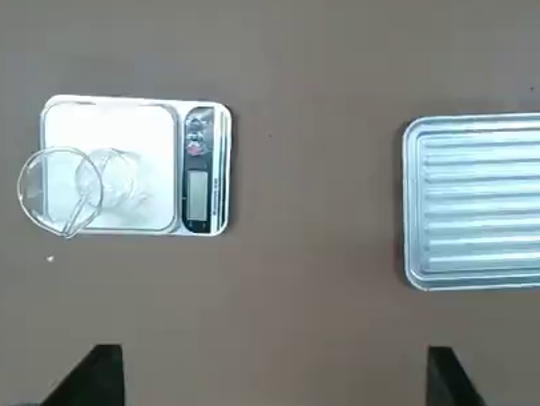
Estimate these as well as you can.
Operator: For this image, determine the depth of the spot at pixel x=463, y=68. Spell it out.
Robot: Five hundred sixty-two millimetres
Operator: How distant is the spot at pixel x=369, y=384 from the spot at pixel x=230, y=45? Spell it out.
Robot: Four hundred twenty-five millimetres
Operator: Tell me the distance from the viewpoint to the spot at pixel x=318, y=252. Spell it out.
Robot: Five hundred ninety-eight millimetres
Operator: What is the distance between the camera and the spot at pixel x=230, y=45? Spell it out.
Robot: Five hundred seventy-three millimetres
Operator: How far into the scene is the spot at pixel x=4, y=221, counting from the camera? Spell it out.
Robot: Six hundred thirteen millimetres
